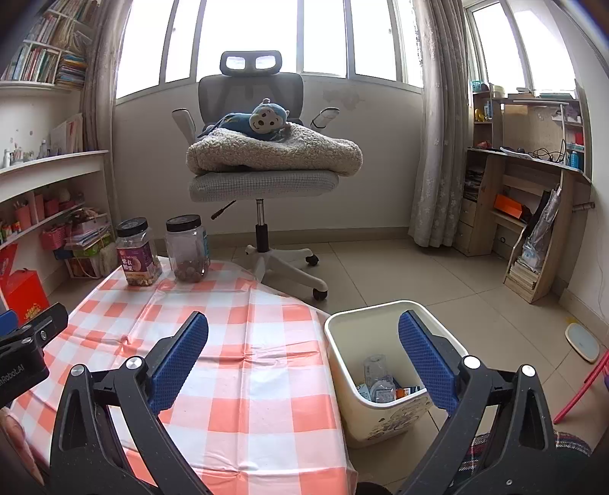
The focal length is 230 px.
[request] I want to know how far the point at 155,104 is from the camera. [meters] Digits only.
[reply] 1.022
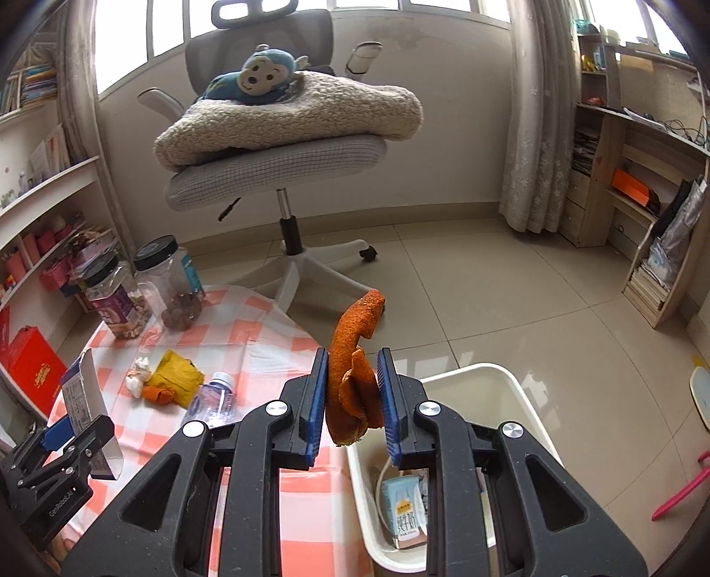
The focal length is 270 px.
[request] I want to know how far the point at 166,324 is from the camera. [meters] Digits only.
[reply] 0.437
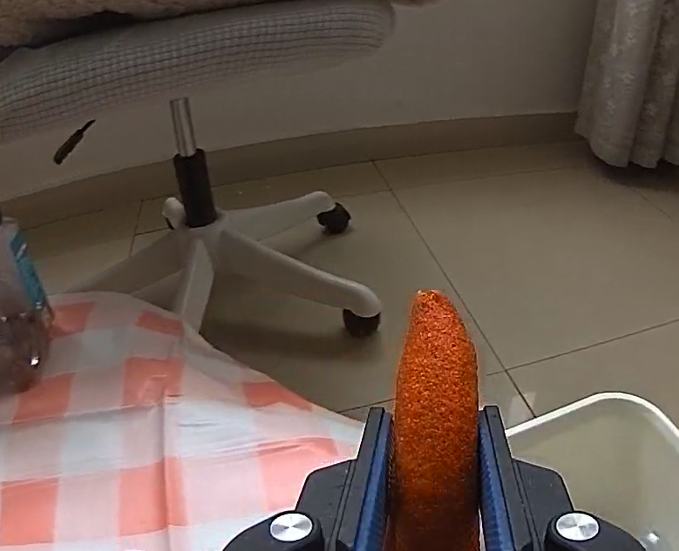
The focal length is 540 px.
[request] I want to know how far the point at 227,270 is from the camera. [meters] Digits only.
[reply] 0.829
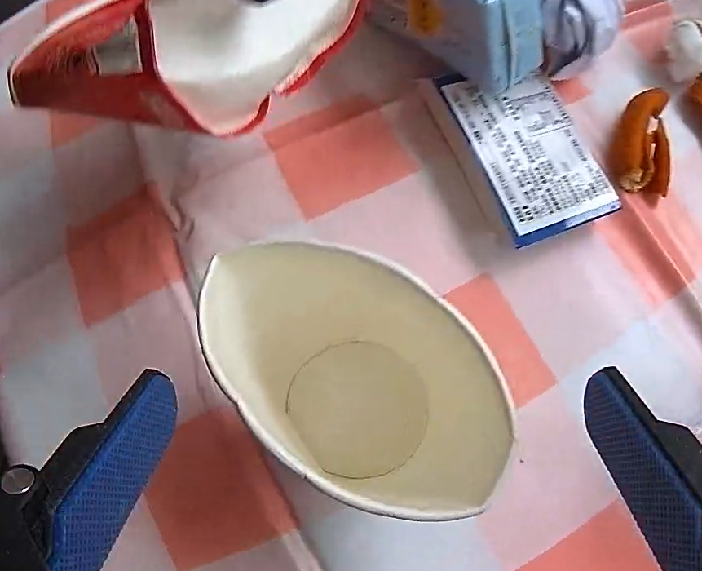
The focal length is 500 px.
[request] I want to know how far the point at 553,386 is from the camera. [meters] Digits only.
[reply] 0.188
